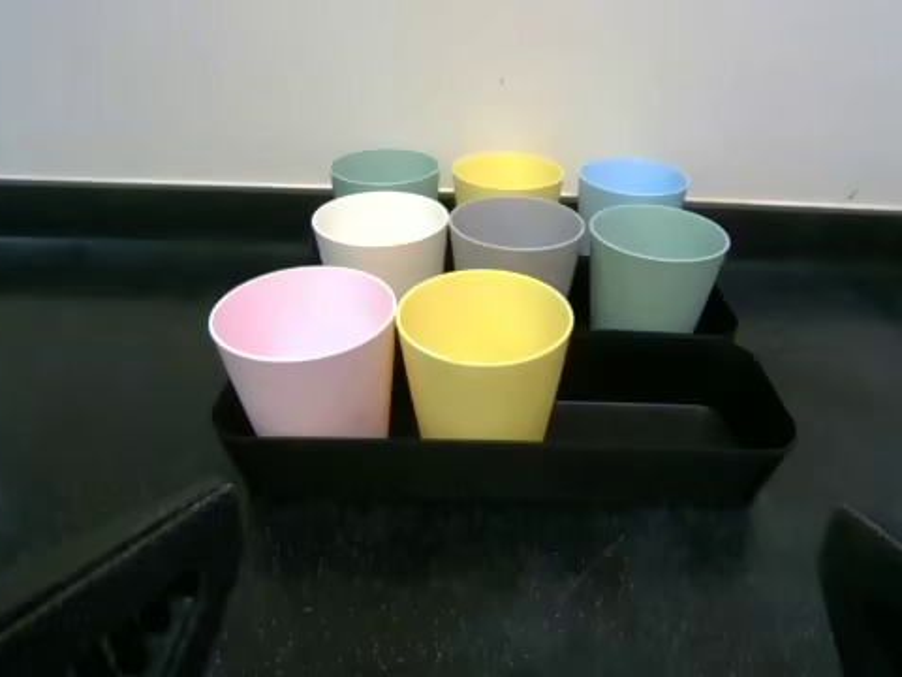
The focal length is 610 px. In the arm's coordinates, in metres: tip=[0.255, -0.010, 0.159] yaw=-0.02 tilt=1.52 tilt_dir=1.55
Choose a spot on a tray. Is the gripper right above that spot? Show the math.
Tray: at (666, 424)
Where the gripper would land: below the image
Error right in the image ≈ 0.082 m
Error up in the image ≈ 0.201 m
Image right, in the arm's axes = (cos(yaw), sin(yaw)) = (cos(-0.02), sin(-0.02)) = (1.000, -0.020)
Image up, in the arm's axes = (-sin(yaw), cos(yaw)) = (0.020, 1.000)
Move = error right × image right + error up × image up = 0.082 × (1.000, -0.020) + 0.201 × (0.020, 1.000) = (0.086, 0.199) m
Goal = tip + move = (0.255, -0.010) + (0.086, 0.199) = (0.341, 0.189) m
Distance to move = √(0.086² + 0.199²) = 0.217 m
Lined up (within 0.02 m)? 0.217 ≥ 0.02, so no
